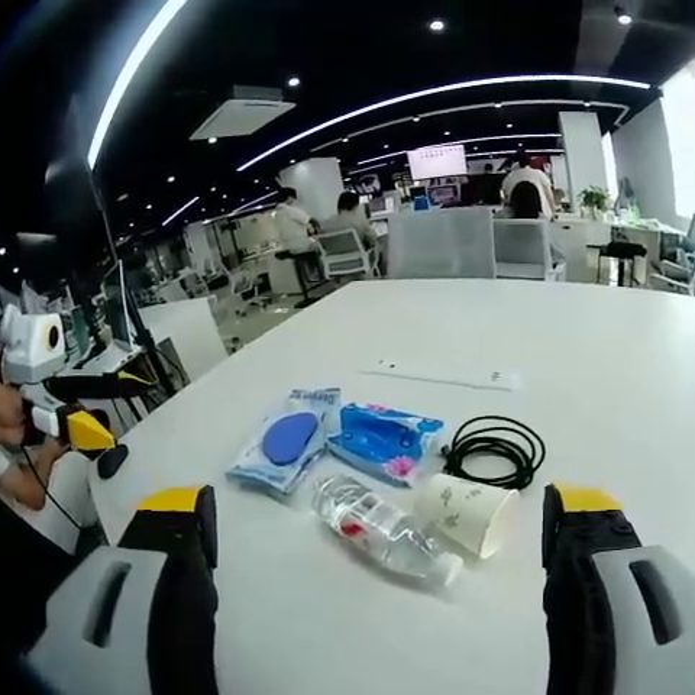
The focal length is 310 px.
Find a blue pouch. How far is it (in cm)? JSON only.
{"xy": [385, 442], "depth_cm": 39.5}
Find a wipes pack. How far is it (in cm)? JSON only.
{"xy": [290, 440], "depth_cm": 45.4}
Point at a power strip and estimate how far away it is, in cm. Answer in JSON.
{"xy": [495, 380], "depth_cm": 50.4}
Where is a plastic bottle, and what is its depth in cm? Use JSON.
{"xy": [377, 527], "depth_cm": 25.2}
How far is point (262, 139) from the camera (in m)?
3.92
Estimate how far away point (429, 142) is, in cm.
489.1
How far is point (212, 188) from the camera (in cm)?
501.8
